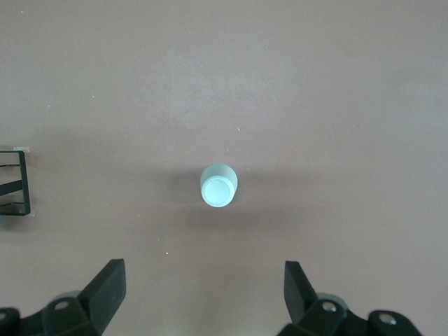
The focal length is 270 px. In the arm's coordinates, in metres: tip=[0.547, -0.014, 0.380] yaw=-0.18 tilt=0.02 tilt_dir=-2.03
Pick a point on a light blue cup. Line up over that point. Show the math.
Light blue cup: pixel (218, 178)
Spot straight below the gripper: (218, 181)
Error right in the image ~ 0.001 m
Error up in the image ~ 0.006 m
Image right, in the arm's axes = (cos(yaw), sin(yaw)) = (cos(-0.18), sin(-0.18)) = (0.984, -0.179)
Image up, in the arm's axes = (-sin(yaw), cos(yaw)) = (0.179, 0.984)
Move = error right * image right + error up * image up = 0.001 * (0.984, -0.179) + 0.006 * (0.179, 0.984) = (0.002, 0.006) m
New position = tip + move = (0.547, -0.014) + (0.002, 0.006) = (0.549, -0.008) m
Distance to move = sqrt(0.002**2 + 0.006**2) = 0.006 m
Lined up to begin with (within 0.02 m)? 0.006 < 0.02, so yes
